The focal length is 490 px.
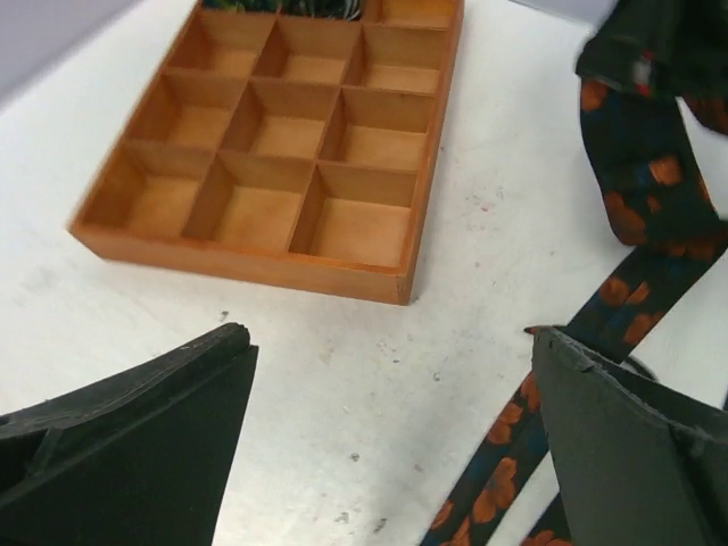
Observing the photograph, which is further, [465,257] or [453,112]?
[453,112]

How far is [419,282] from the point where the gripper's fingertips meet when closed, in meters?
0.239

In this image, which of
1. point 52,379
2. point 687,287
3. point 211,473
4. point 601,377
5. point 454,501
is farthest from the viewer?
point 52,379

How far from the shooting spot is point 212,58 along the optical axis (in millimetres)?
519

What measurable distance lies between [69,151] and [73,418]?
0.508 meters

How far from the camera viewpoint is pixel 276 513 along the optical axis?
323 mm

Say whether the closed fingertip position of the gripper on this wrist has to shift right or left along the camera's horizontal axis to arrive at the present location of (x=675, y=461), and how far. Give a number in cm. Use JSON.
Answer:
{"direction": "right", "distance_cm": 3.6}

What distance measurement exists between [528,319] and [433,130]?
0.168 meters

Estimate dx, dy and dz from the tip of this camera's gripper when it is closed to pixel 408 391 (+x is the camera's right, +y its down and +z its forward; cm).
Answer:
(2.4, 6.5, 19.7)

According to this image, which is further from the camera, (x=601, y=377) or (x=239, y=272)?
(x=239, y=272)

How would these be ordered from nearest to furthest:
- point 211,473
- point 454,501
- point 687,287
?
point 211,473
point 454,501
point 687,287

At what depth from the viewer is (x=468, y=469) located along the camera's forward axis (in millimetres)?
314

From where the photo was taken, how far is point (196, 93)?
478 mm

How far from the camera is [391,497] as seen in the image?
316 millimetres

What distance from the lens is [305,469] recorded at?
333 mm

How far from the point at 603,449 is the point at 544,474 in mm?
248

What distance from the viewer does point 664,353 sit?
0.330 meters

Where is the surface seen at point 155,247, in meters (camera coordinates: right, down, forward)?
(-0.155, -0.019, 0.380)

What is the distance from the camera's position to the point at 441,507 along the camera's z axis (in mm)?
307

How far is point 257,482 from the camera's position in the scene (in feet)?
1.096

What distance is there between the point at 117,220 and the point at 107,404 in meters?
0.385

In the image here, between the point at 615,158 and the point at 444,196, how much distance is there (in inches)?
6.21

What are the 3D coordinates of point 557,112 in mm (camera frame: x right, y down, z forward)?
(180, -150, 443)

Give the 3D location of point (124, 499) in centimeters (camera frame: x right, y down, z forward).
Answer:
(-4.1, 3.9, 8.8)

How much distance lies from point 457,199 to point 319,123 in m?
0.155

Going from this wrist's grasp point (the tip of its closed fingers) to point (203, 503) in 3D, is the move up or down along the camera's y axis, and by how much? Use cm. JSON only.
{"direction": "down", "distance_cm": 3.5}
